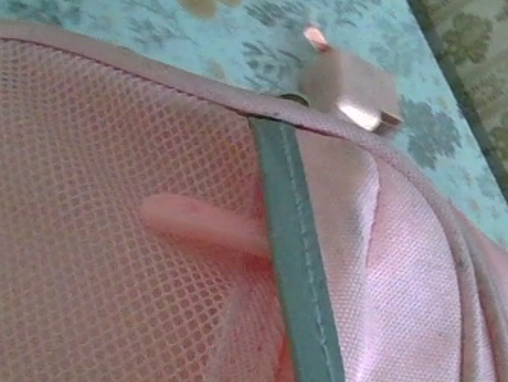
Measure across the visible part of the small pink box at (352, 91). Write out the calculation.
Actual size ≈ 9.9 cm
Opposite edges: (309, 64), (402, 122)
Size in pixels = √((402 − 309)² + (122 − 64)²) = 110 px
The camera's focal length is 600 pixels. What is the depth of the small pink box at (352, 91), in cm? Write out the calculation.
Depth = focal length × actual size / size in pixels = 600 × 9.9 / 110 = 54.0 cm
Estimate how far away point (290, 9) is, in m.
0.574
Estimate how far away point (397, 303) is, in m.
0.131
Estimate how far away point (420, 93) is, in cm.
68.8
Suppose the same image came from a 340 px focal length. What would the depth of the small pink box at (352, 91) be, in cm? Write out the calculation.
Depth = focal length × actual size / size in pixels = 340 × 9.9 / 110 = 30.6 cm
